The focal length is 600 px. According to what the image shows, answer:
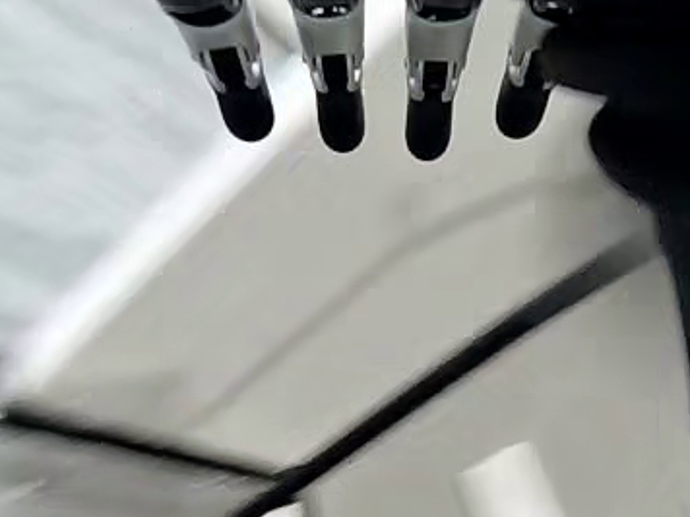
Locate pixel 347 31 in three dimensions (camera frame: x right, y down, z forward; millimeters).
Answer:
(1, -57, 156)

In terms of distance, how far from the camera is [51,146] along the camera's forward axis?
1192 millimetres

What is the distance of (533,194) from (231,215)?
342 mm

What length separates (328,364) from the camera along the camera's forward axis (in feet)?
2.741

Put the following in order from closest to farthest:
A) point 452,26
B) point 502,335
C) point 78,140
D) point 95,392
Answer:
point 452,26
point 502,335
point 95,392
point 78,140

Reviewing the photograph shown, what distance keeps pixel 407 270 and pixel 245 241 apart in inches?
7.82

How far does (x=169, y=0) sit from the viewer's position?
0.325 ft

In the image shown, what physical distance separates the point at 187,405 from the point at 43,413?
0.162 m

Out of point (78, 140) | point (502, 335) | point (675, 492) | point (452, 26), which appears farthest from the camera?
point (78, 140)

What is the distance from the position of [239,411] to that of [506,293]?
40.4 centimetres

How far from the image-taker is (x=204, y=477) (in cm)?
94.1

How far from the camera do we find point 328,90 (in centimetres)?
18.0

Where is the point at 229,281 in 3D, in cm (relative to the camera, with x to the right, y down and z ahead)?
(-12.8, 2.7, 70.9)

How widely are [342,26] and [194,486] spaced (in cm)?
92.0

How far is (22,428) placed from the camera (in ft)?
2.635

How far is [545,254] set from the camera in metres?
0.765

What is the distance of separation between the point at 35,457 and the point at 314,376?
1.152ft

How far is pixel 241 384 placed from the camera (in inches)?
32.56

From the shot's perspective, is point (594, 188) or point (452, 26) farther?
point (594, 188)

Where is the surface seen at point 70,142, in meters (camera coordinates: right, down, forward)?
(-0.511, -0.218, 1.240)

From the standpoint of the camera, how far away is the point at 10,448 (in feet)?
2.595

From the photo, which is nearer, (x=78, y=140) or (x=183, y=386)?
(x=183, y=386)

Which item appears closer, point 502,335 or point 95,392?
point 502,335
